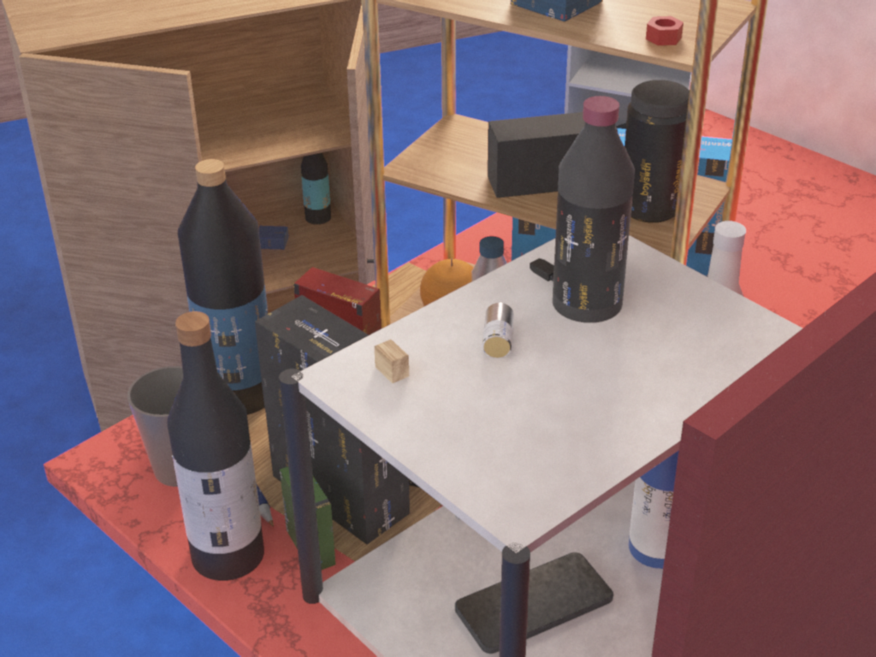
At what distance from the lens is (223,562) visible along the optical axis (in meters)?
1.32

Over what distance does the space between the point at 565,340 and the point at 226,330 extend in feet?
1.48

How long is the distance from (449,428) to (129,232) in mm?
1499

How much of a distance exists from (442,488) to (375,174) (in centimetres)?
58.9

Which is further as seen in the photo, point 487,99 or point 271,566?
point 487,99

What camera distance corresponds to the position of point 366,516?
134.4cm

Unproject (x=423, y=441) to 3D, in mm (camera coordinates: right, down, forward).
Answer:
(-12, 93, 1074)

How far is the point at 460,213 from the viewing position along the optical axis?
3601mm

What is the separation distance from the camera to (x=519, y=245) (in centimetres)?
176.2

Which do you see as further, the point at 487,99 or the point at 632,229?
the point at 487,99

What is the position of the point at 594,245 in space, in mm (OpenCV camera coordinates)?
(138, -73, 1151)

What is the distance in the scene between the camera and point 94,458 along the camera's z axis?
1.48 m

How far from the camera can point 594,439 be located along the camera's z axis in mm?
1074

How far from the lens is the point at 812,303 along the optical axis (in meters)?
1.71

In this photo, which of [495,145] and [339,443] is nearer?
[339,443]

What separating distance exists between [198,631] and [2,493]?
598mm

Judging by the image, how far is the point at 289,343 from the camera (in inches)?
50.97
